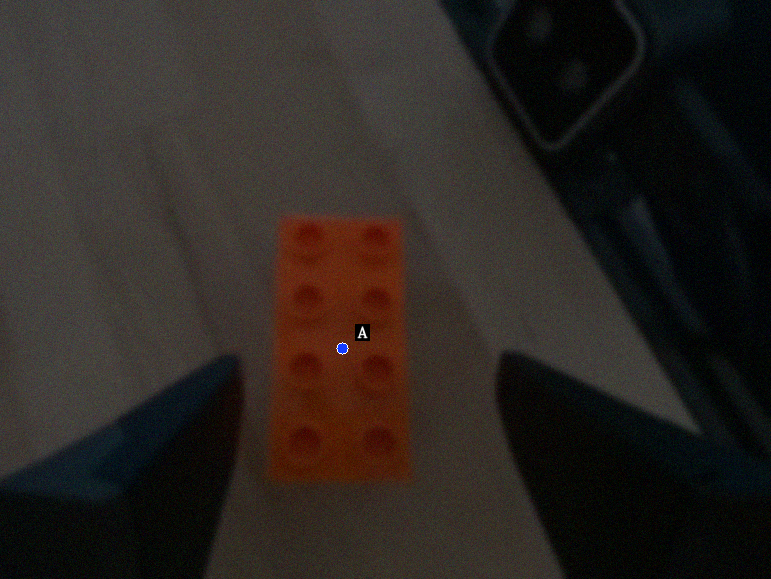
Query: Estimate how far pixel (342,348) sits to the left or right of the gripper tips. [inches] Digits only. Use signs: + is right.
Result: -0.2
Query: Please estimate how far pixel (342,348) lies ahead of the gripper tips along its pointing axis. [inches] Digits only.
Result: 0.5
